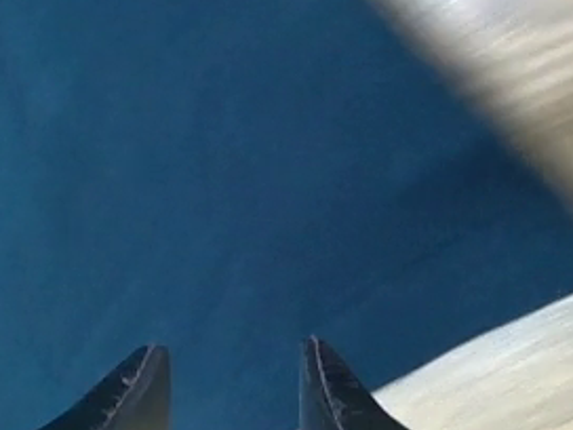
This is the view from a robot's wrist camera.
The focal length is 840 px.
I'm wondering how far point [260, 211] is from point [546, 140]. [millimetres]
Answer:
Estimated: 71 millimetres.
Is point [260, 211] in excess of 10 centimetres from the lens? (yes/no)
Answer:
yes
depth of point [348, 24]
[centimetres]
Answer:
Approximately 18.1 centimetres.
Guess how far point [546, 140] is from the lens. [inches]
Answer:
6.8 inches or so.
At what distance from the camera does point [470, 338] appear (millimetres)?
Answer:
199 millimetres.
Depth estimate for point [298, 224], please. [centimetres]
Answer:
Estimated at 20.5 centimetres.
